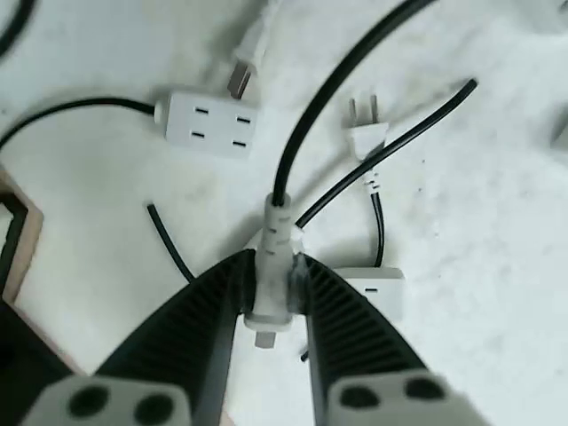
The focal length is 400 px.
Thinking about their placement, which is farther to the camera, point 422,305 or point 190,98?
point 422,305

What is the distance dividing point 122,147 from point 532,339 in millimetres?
285

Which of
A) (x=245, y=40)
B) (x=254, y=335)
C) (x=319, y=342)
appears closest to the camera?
(x=319, y=342)

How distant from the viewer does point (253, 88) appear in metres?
0.215

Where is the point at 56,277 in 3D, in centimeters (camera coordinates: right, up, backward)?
(-13.9, -3.8, -23.7)

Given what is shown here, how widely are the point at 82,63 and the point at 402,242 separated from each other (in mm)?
203

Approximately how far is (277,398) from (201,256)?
11.0cm

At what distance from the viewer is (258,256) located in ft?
0.420

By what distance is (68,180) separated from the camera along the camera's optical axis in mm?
223

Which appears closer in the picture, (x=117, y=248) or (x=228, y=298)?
(x=228, y=298)

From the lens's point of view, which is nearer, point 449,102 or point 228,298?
point 228,298

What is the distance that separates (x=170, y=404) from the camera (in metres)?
0.071

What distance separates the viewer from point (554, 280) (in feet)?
0.848

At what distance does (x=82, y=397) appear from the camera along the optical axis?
7.1 cm

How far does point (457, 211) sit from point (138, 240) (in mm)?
190

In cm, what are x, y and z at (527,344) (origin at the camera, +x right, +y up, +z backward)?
(15.8, -8.8, -26.9)

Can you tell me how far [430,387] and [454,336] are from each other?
0.211 meters

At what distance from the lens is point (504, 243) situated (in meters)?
0.249

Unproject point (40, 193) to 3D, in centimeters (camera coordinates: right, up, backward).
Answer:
(-14.0, 1.1, -22.4)

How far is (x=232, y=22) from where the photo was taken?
0.674 ft

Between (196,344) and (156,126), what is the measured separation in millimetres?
157

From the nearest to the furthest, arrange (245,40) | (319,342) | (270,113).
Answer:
(319,342)
(245,40)
(270,113)

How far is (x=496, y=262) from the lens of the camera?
25.2cm
